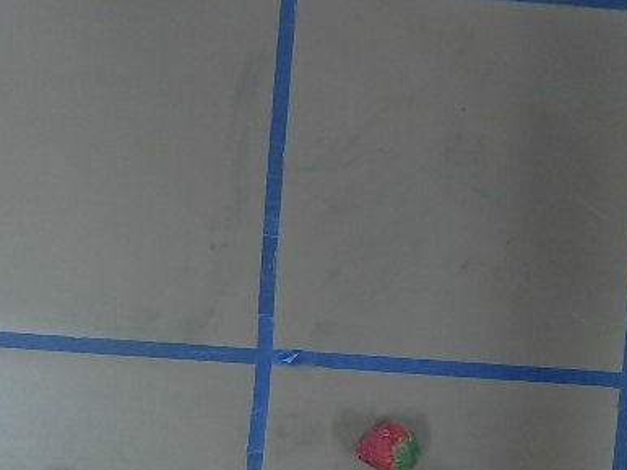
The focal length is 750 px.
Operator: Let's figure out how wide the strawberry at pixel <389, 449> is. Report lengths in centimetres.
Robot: 3 cm.
